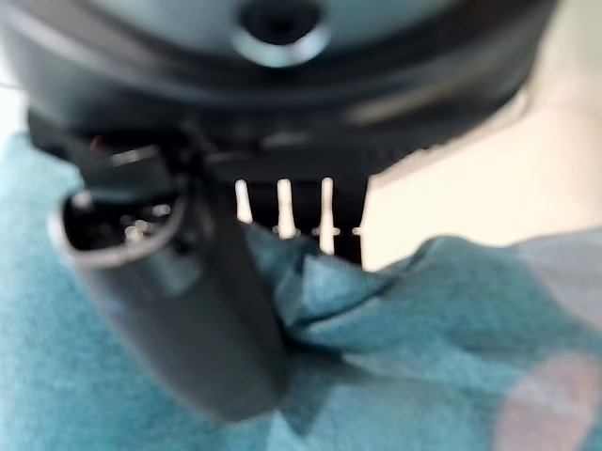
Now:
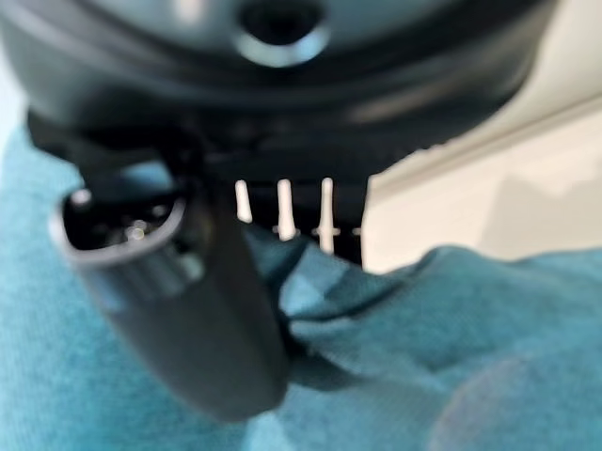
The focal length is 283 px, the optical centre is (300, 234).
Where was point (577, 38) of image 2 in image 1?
hidden
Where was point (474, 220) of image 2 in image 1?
[383, 220]
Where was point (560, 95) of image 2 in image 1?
hidden
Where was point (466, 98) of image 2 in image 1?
on the gripper
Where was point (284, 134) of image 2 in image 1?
on the gripper
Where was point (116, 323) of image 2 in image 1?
on the gripper
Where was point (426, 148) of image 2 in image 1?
on the gripper
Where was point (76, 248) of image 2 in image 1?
on the gripper
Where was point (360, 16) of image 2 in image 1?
on the gripper
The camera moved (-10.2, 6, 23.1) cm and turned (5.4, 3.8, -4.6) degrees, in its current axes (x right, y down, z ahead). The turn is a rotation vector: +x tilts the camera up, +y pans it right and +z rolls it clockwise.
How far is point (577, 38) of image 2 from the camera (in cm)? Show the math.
Same point in image 1: hidden, so can't triangulate
Depth by eye ≈ 24.4 cm
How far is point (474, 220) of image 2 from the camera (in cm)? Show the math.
Same point in image 1: (383, 220)
Lens distortion: small
Corrected for the turn = (383, 220) rotated by (-5.4, -3.8, 4.6) degrees = (363, 253)
Shift in x = 363 − 474 = -111 px
Pixels from centre = 363 − 300 = 63 px
Depth = (focal length × move right − pixels from centre × move ahead) ÷ shift = (283 × (-10.2) − 63 × 23.1) ÷ (-111) = (-2886.6 − 1455.3) ÷ (-111) = -4341.9 ÷ (-111) = 39.1 cm
